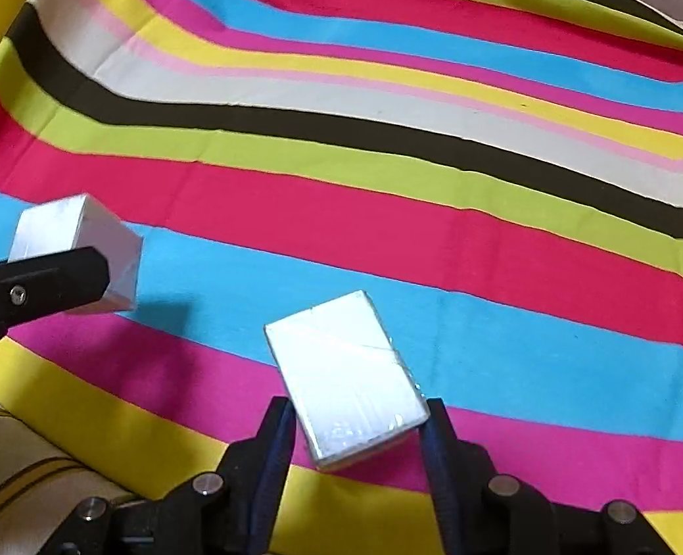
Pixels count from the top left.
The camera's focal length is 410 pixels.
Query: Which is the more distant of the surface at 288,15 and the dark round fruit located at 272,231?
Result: can't see any dark round fruit
Query: Along the viewing direction, how far away is the striped cloth located at 482,189? I need it in cm. A rough figure will do. Just the number.
Result: 27
Query: Find the distance between the surface at 524,225 and the camera. I need it in cm. A rough figure will do. Just the number.
Result: 25
Query: am i right that the surface at 209,66 is further from camera than the surface at 557,193
Write 1 for yes and 0 for no.
Result: 1
